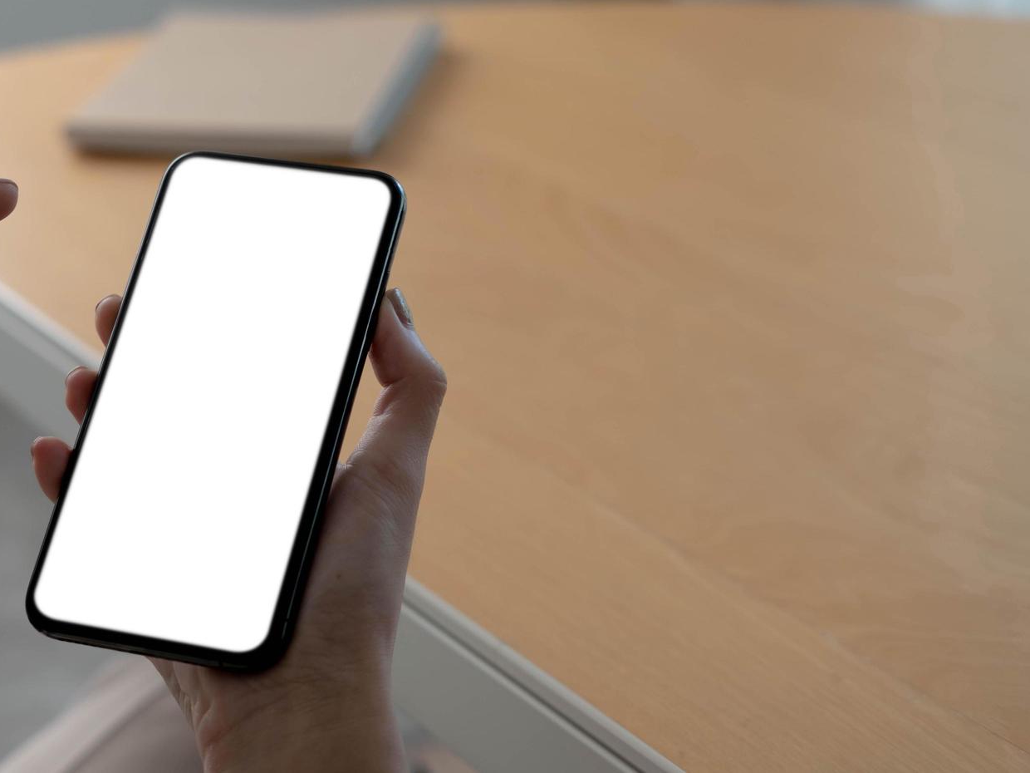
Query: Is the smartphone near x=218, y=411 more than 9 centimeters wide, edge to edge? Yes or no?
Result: No.
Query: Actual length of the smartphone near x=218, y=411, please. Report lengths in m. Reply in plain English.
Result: The true length of the smartphone near x=218, y=411, not its pixel size, is 0.145 meters.
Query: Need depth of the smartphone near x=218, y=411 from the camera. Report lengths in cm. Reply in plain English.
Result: In camera coordinates, the smartphone near x=218, y=411 has a depth of 51.0 centimeters.
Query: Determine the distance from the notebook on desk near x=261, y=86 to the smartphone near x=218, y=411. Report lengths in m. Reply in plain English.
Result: In the real scene, the notebook on desk near x=261, y=86 and the smartphone near x=218, y=411 are separated by 0.351 meters, point to point.
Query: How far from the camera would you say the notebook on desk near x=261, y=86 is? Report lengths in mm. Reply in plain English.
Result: The notebook on desk near x=261, y=86 lies at roughly 831 millimeters from the camera.
